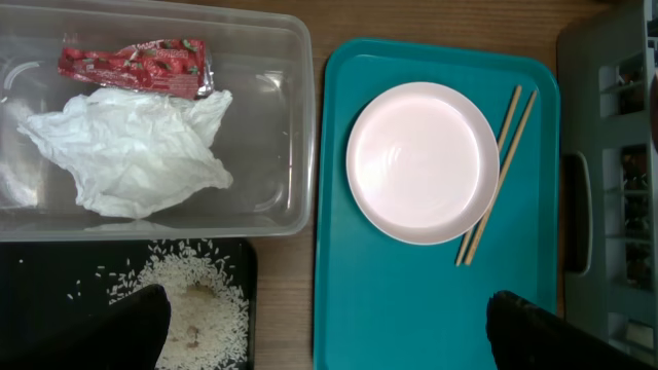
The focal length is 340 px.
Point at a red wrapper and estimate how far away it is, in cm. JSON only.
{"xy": [160, 66], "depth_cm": 32.0}
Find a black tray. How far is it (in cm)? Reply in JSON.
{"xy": [39, 311], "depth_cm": 33.3}
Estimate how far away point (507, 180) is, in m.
0.42
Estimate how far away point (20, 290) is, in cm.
33.1
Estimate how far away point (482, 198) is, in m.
0.41
